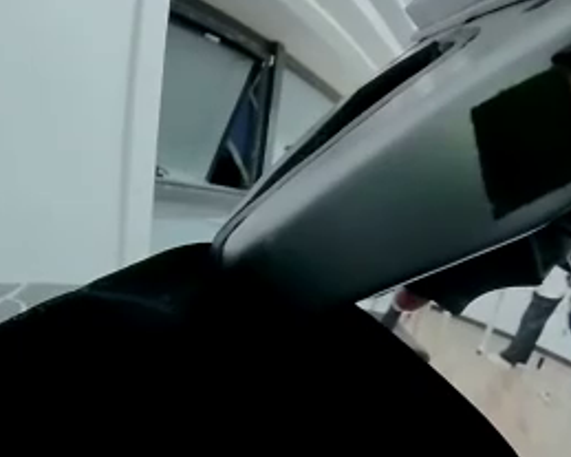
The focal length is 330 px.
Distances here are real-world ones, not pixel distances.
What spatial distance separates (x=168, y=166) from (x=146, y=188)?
60.8 cm

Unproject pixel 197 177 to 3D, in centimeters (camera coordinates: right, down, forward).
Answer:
(-43.7, -27.5, 176.9)

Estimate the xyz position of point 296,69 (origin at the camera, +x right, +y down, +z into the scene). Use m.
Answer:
(0.091, -0.877, 1.985)

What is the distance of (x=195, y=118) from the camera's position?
5.435 feet

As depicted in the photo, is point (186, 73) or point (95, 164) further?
point (186, 73)

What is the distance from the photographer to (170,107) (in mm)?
1519

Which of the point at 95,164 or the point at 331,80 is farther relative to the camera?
the point at 331,80

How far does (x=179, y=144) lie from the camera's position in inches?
64.29

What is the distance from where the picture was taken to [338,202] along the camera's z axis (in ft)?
0.196

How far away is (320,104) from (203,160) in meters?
0.845

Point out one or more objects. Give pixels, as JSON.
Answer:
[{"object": "bag", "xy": [184, 383]}]

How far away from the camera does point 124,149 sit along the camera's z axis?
95.9 centimetres

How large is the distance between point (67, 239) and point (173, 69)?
97.1cm

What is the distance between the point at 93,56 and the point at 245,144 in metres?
1.084

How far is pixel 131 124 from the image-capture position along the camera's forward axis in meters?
0.969

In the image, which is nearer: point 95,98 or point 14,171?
point 14,171

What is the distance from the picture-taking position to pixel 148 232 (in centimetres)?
106.3

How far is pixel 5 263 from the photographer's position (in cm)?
62.8
